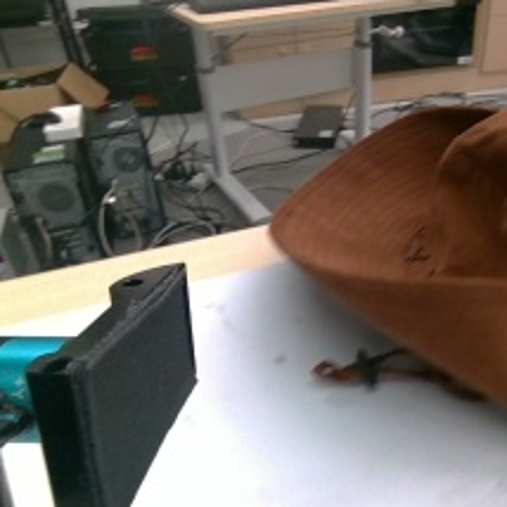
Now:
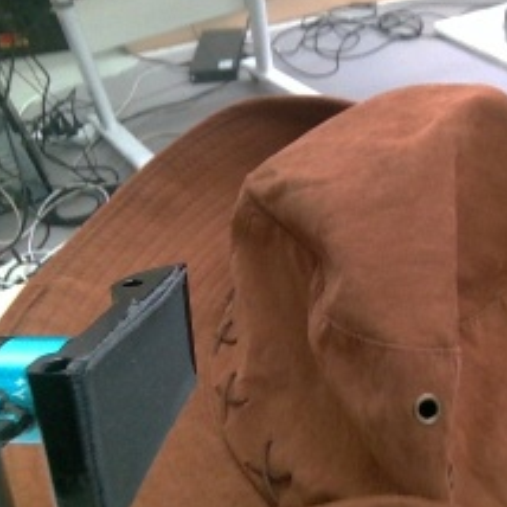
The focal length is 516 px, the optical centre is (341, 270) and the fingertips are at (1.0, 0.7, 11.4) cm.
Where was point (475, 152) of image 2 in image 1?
out of view
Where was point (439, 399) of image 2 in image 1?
out of view
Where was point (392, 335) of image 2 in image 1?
out of view
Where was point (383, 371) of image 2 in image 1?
out of view
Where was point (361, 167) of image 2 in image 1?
out of view
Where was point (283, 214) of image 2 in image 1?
[492, 152]
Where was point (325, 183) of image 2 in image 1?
out of view
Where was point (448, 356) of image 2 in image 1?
out of view
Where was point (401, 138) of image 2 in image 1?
out of view
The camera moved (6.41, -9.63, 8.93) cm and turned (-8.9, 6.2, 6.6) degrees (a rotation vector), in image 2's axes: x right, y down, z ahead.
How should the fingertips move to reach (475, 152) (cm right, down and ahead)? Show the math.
In image 1: out of view, so can't triangulate
Estimated depth: about 17.5 cm
Right of the camera = (x - centre x) * depth / focal length = (475 - 341) * 17.5 / 516 = 4.5 cm
Down from the camera = (y - centre y) * depth / focal length = (152 - 270) * 17.5 / 516 = -4.0 cm
From the fingertips = (right, down, depth) - fingertips = (4.5, -4.0, 17.5) - (1.0, 0.7, 11.4) = (3.5, -4.7, 6.1) cm
Between the fingers? no
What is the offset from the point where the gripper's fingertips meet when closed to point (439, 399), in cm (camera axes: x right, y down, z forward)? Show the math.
In image 1: out of view, so can't triangulate
Estimated depth: about 13.9 cm
Right of the camera = (x - centre x) * depth / focal length = (439 - 341) * 13.9 / 516 = 2.6 cm
Down from the camera = (y - centre y) * depth / focal length = (399 - 270) * 13.9 / 516 = 3.5 cm
From the fingertips = (right, down, depth) - fingertips = (2.6, 3.5, 13.9) - (1.0, 0.7, 11.4) = (1.6, 2.8, 2.5) cm
Between the fingers? no
